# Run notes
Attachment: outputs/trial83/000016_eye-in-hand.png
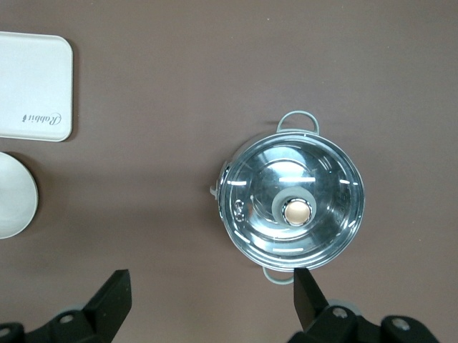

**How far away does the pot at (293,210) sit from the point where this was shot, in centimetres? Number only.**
41.6

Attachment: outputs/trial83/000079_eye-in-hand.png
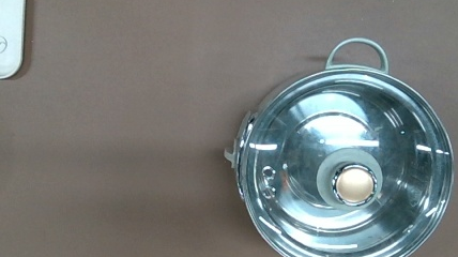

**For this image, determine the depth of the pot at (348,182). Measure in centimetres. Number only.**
42.1

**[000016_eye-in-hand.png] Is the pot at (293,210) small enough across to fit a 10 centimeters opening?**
no

